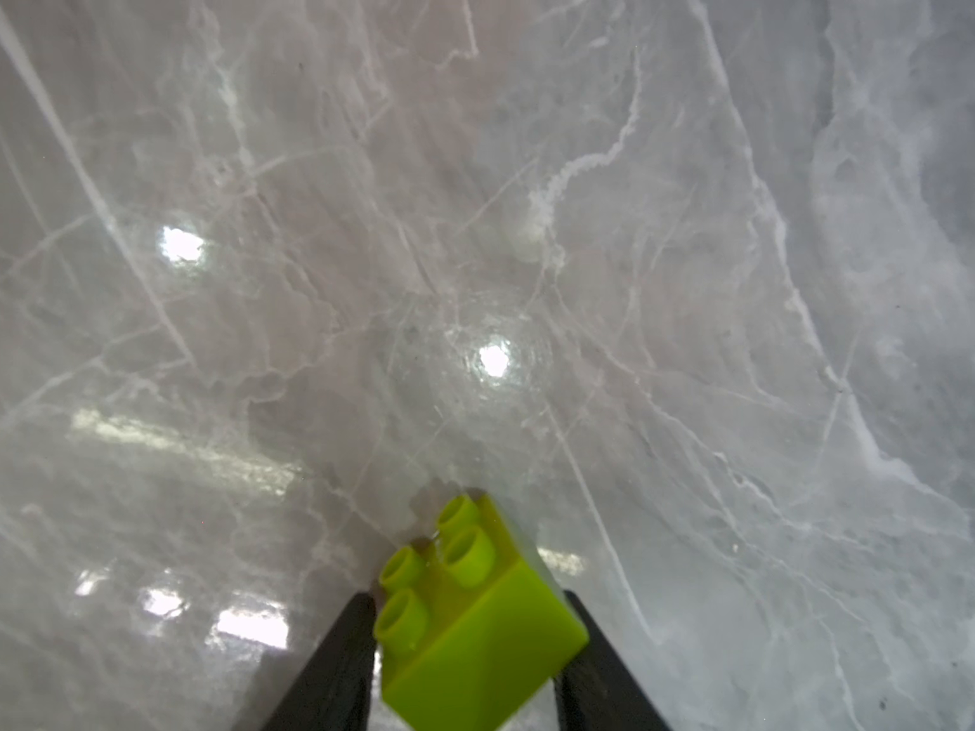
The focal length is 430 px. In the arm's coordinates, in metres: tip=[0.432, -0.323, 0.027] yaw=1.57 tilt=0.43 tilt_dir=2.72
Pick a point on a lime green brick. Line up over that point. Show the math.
Lime green brick: at (477, 630)
Spot straight below the gripper: (466, 615)
Error right in the picture ≈ -0.002 m
Error up in the picture ≈ 0.010 m, ignoring height (the point only appears below the landing spot because of the viewpoint)
Picture right, in the arm's axes = (cos(yaw), sin(yaw)) = (cos(1.57), sin(1.57)) = (0.001, 1.000)
Picture up, in the arm's axes = (-sin(yaw), cos(yaw)) = (-1.000, 0.001)
Move = error right × picture right + error up × picture up = -0.002 × (0.001, 1.000) + 0.010 × (-1.000, 0.001) = (-0.010, -0.002) m
Goal = tip + move = (0.432, -0.323) + (-0.010, -0.002) = (0.422, -0.325) m
Distance to move = √((-0.010)² + (-0.002)²) = 0.010 m
Already lined up (within 0.02 m)? 0.010 < 0.02, so yes
